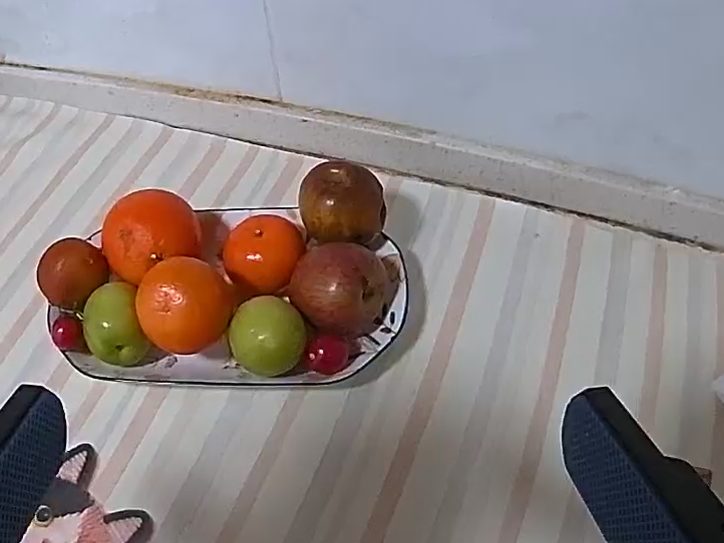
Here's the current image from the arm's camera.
**Question:** Could a parallel gripper set to 30 mm close around the green apple near (268, 330)? (Y/N)
**Answer:** N

**Question:** How far apart, point to point, are the green apple near (268, 330) and the fruit plate near (213, 366)? Tell me briefly.
**Answer:** I'd say 68 mm.

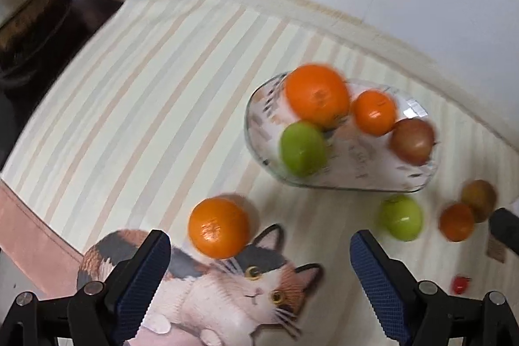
**Question:** Could a parallel gripper set to 96 mm close around the orange near (219, 226)? (Y/N)
**Answer:** Y

**Question:** How far apart, point to point, are the green apple near (301, 143) and the orange near (219, 226)? Tell me briefly.
**Answer:** I'd say 120 mm.

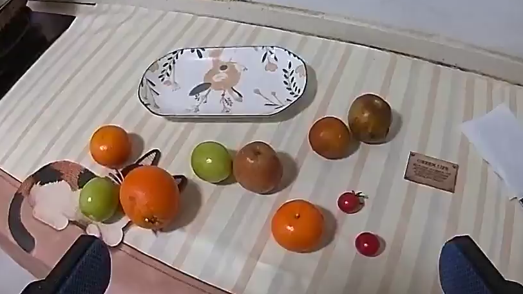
**Question:** How far apart, point to point, are the green apple near (210, 159) and the oval plate near (232, 81)? Tell me briefly.
**Answer:** I'd say 184 mm.

